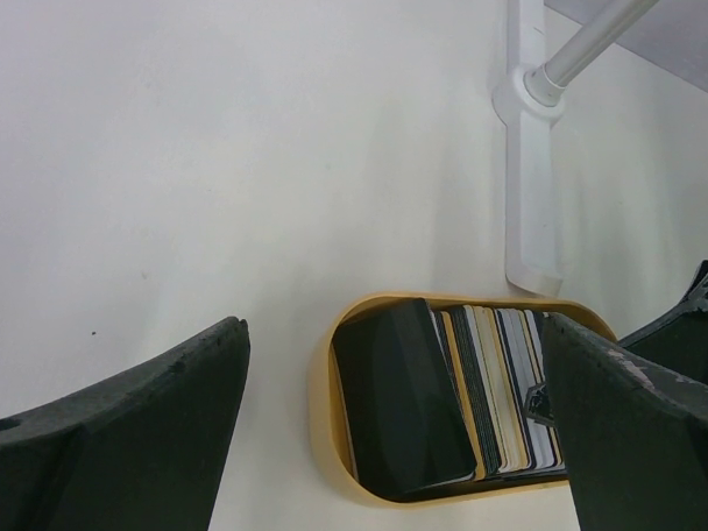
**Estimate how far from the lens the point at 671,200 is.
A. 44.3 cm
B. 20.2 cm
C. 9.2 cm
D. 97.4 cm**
A

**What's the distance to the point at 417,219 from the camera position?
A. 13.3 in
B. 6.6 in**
A

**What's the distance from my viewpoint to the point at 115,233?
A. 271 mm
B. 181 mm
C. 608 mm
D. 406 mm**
A

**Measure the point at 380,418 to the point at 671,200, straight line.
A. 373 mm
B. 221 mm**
A

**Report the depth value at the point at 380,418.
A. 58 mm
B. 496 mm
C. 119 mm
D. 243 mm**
D

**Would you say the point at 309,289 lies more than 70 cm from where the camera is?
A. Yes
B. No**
B

